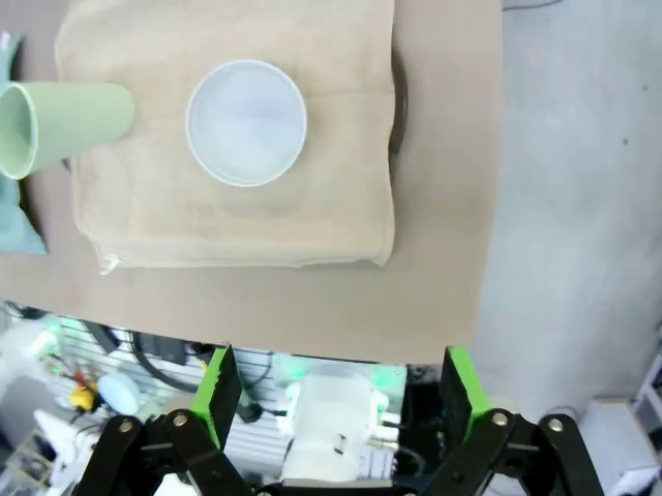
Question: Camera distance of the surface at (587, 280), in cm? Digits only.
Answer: 127.3

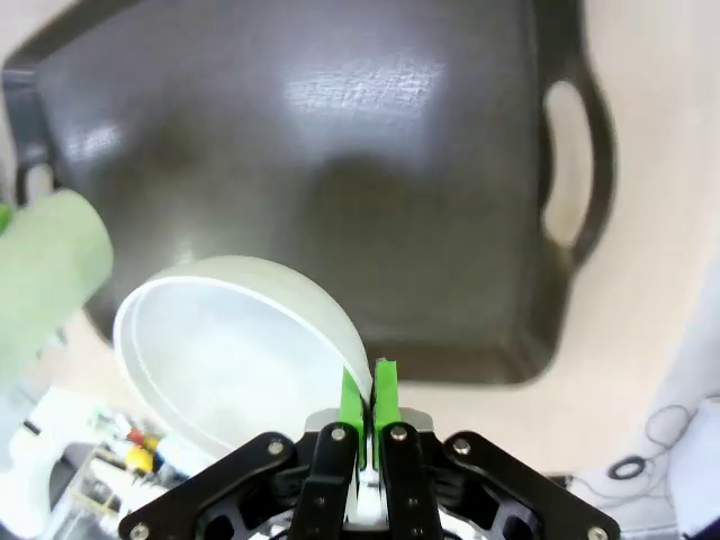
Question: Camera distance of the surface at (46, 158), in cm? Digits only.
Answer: 25.7

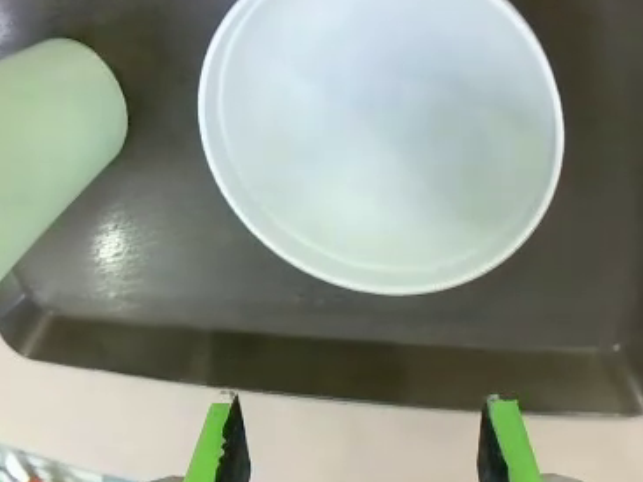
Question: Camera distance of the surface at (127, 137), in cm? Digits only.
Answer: 28.5

